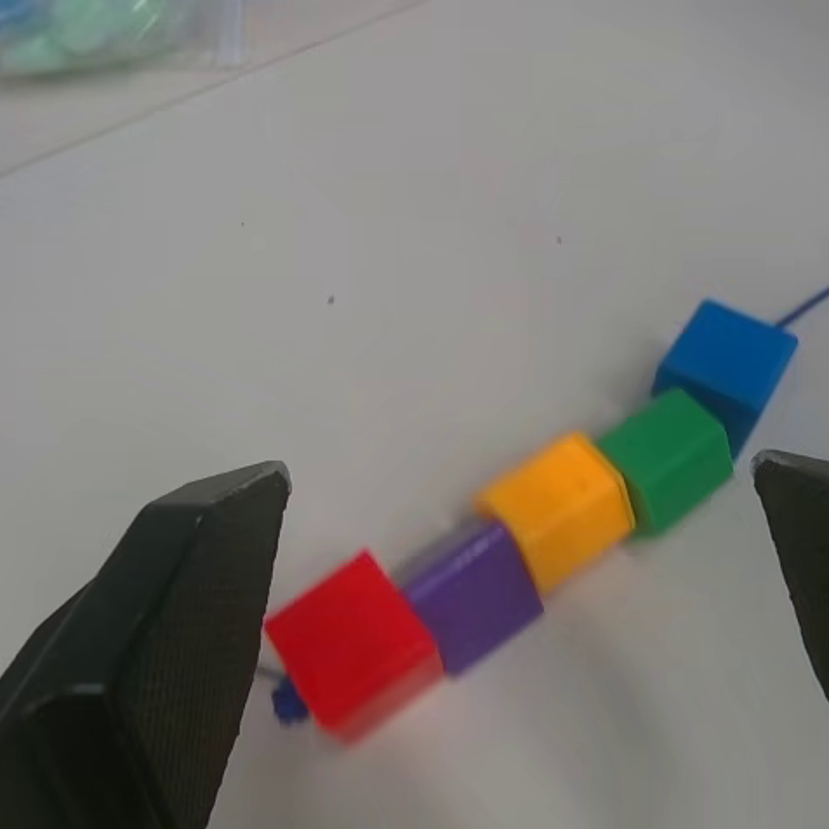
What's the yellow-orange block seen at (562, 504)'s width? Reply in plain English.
A gripper closing on the yellow-orange block seen at (562, 504) needs an opening of about 3.3 cm.
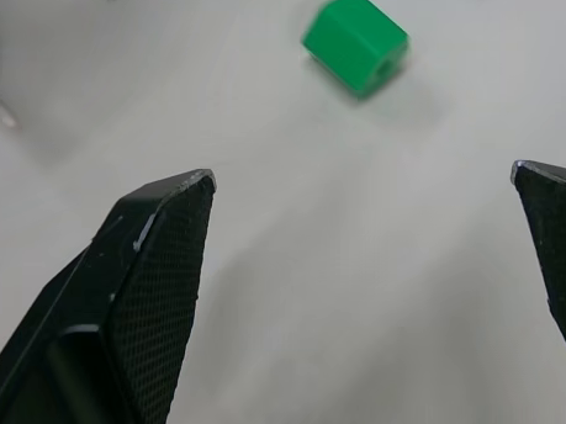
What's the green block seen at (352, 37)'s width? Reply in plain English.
A gripper closing on the green block seen at (352, 37) needs an opening of about 3.7 cm.
